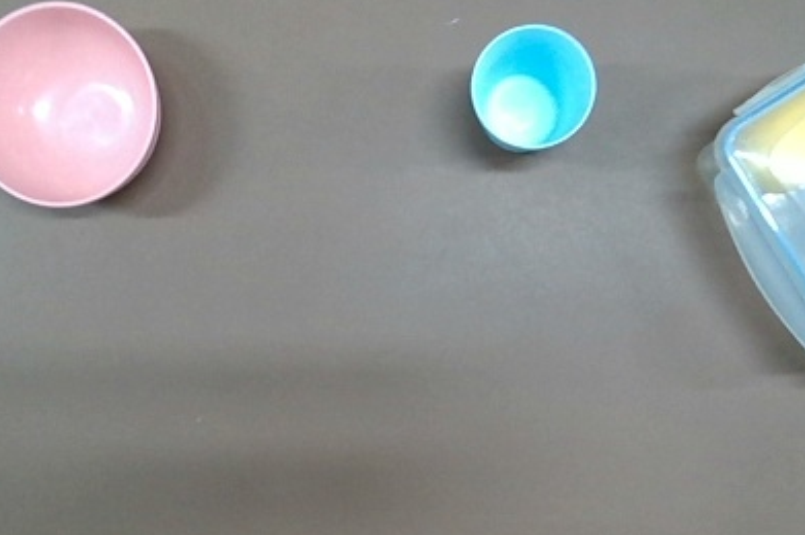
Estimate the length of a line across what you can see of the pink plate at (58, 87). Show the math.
Physical size ≈ 13.4 cm
Edges: (12, 12), (104, 197)
Apparent size = √((104 − 12)² + (197 − 12)²) = 207 px
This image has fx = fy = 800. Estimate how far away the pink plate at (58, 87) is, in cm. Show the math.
Depth = focal length × physical size / apparent size = 800 × 13.4 / 207 = 51.8 cm
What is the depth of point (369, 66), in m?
0.578
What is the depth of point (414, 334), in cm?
58.7
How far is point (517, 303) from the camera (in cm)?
58.4
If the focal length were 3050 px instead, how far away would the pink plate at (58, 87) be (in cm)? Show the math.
Depth = focal length × physical size / apparent size = 3050 × 13.4 / 207 = 197.4 cm
